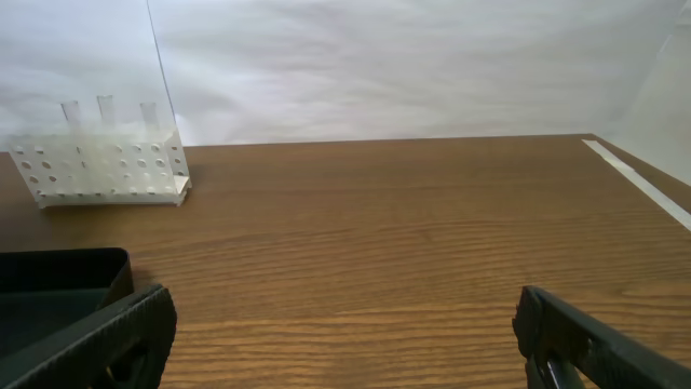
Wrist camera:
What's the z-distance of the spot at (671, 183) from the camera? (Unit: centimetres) 52.2 cm.
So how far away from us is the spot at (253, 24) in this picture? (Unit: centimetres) 51.7 cm.
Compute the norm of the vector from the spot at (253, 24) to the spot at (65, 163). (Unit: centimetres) 30.9 cm.
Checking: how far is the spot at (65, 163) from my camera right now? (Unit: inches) 16.4 in.
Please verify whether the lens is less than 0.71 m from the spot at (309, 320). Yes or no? Yes.
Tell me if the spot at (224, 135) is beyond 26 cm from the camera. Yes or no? Yes.
